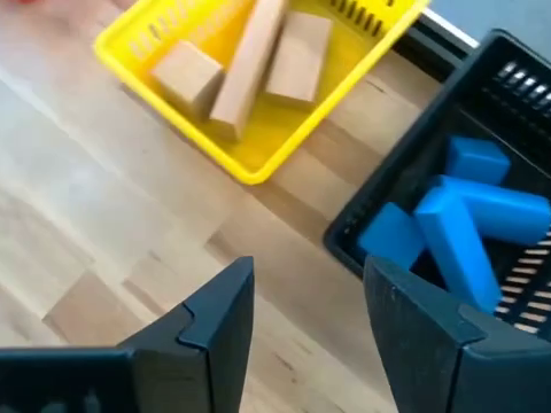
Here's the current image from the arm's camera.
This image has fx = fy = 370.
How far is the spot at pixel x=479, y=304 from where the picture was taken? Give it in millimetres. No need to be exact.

Approx. 189 millimetres

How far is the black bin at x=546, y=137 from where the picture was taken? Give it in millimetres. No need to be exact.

Approx. 222 millimetres

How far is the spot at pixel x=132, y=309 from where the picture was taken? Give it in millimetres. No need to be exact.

Approx. 219 millimetres

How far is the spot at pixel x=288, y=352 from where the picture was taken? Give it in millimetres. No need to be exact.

Approx. 220 millimetres

